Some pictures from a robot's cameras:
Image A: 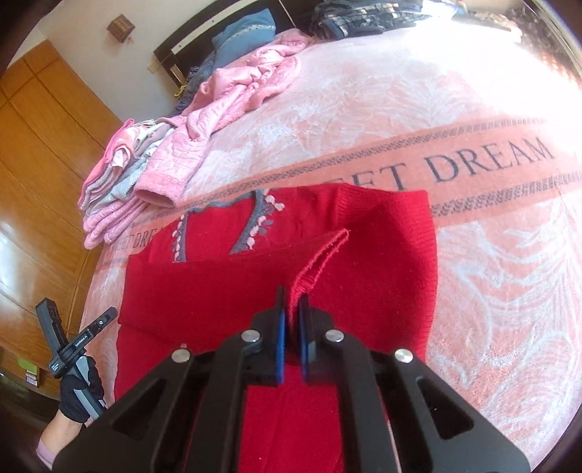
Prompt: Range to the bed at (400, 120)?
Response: 248 mm.

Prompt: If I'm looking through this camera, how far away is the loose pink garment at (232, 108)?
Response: 509 mm.

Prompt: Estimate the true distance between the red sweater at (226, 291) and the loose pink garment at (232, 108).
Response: 522 mm.

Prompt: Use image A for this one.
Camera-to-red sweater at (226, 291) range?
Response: 178 mm.

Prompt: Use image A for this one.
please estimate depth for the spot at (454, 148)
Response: 187 mm.

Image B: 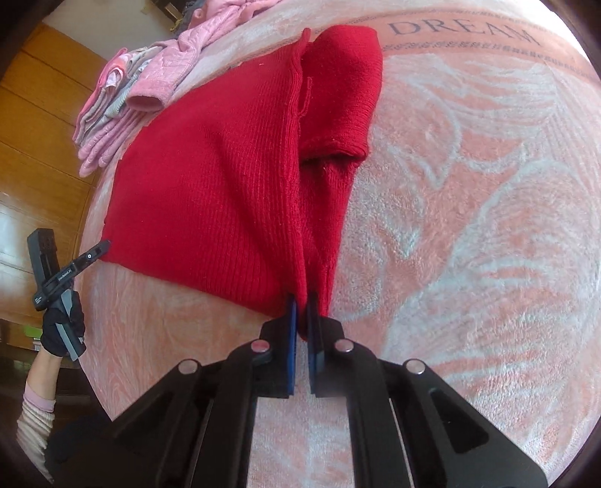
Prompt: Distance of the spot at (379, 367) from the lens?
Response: 65 mm.

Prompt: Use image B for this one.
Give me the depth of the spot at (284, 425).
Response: 106 mm.

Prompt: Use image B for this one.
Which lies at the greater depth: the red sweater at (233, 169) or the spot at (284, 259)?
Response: The red sweater at (233, 169).

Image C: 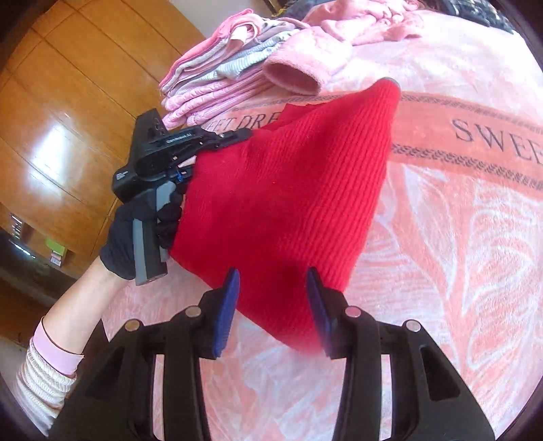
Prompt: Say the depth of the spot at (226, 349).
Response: 182 mm.

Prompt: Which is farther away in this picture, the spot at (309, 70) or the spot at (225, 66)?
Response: The spot at (225, 66).

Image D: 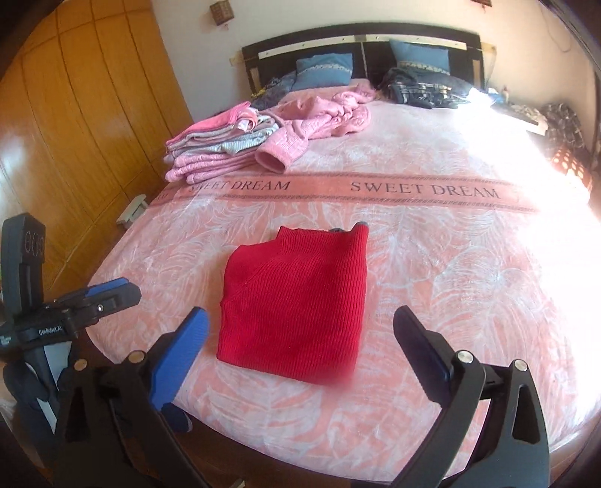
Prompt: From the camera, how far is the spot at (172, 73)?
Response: 1649 mm.

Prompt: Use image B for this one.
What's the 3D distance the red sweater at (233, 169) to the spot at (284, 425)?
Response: 170 mm.

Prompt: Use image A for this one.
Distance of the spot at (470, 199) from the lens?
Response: 155 mm.

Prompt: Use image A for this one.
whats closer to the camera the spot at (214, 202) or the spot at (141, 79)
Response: The spot at (214, 202).

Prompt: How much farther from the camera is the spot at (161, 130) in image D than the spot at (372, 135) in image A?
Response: 1480 mm.

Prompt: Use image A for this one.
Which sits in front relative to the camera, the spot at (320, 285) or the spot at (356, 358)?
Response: The spot at (356, 358).

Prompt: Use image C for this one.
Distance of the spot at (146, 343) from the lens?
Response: 63 mm.

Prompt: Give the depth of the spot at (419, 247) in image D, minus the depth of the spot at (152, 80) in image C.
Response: -837 mm.

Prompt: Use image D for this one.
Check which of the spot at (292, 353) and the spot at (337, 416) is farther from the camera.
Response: The spot at (292, 353).

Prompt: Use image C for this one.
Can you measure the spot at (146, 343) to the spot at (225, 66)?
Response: 504 mm.

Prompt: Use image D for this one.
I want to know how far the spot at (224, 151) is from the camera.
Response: 762 mm.

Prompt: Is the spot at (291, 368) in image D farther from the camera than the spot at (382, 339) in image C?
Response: Yes.

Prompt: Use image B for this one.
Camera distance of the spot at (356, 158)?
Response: 120 mm.

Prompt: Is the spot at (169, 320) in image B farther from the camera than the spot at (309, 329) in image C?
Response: Yes.

